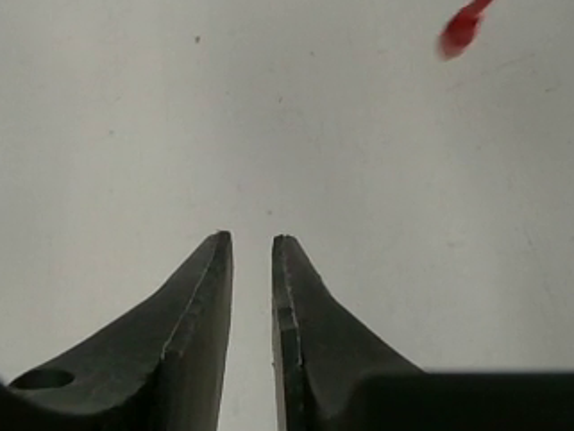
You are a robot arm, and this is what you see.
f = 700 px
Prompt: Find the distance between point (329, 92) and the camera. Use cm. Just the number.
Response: 49.6

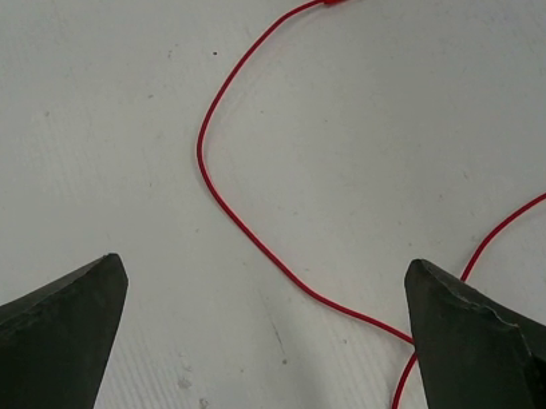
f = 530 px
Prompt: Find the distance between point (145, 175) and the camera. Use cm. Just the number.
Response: 32.1

